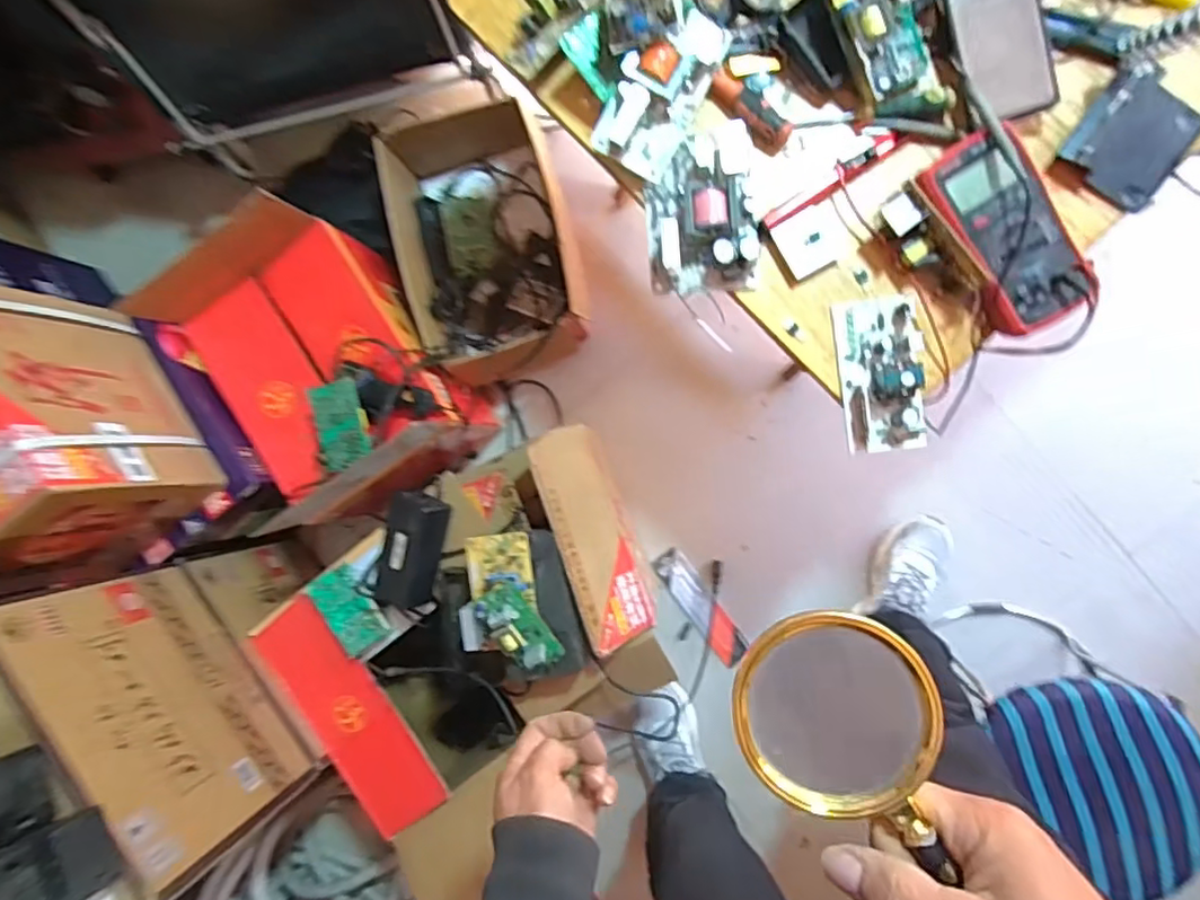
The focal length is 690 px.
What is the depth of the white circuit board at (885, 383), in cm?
66.3
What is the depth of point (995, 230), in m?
0.613
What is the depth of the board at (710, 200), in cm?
68.5
